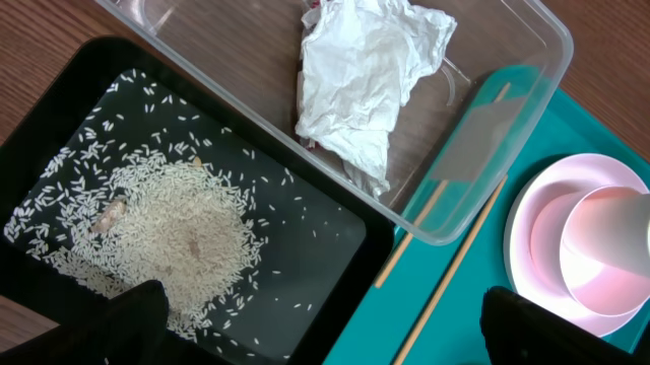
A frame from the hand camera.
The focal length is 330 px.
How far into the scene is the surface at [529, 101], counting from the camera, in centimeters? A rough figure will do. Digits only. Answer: 24
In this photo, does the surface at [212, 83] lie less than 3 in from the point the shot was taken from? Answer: No.
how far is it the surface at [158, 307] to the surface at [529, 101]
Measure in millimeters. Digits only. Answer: 259
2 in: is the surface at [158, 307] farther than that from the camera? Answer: Yes.
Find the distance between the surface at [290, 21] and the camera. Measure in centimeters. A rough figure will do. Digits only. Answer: 29
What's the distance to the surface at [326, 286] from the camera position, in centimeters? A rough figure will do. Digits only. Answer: 29
